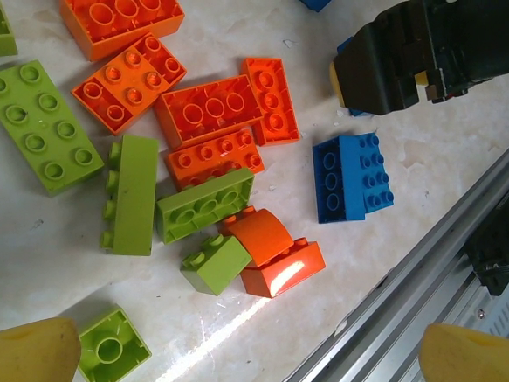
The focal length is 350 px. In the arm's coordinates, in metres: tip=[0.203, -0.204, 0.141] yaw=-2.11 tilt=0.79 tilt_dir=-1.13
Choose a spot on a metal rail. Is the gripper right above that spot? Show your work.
Metal rail: pixel (393, 332)
Spot straight below the gripper: (144, 302)
Gap right in the picture ≈ 0.216 m
Gap up in the picture ≈ -0.034 m
Picture right, in the arm's axes = (cos(yaw), sin(yaw)) = (cos(-2.11), sin(-2.11)) = (-0.513, -0.858)
Picture up, in the arm's axes = (-sin(yaw), cos(yaw)) = (0.858, -0.513)
Move = gap right × picture right + gap up × picture up = 0.216 × (-0.513, -0.858) + (-0.034) × (0.858, -0.513) = (-0.140, -0.168) m
New position = tip + move = (0.203, -0.204) + (-0.140, -0.168) = (0.063, -0.372) m
Distance to move = √((-0.140)² + (-0.168)²) = 0.219 m
Lined up (within 0.02 m)? 0.219 ≥ 0.02, so no
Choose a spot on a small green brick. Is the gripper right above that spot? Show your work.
Small green brick: pixel (111, 350)
Spot straight below the gripper: (144, 302)
Gap right in the picture ≈ -0.019 m
Gap up in the picture ≈ -0.022 m
Picture right, in the arm's axes = (cos(yaw), sin(yaw)) = (cos(-2.11), sin(-2.11)) = (-0.513, -0.858)
Picture up, in the arm's axes = (-sin(yaw), cos(yaw)) = (0.858, -0.513)
Move = gap right × picture right + gap up × picture up = -0.019 × (-0.513, -0.858) + (-0.022) × (0.858, -0.513) = (-0.009, 0.028) m
New position = tip + move = (0.203, -0.204) + (-0.009, 0.028) = (0.194, -0.176) m
Distance to move = √((-0.009)² + 0.028²) = 0.029 m
Lined up (within 0.02 m)? 0.029 ≥ 0.02, so no
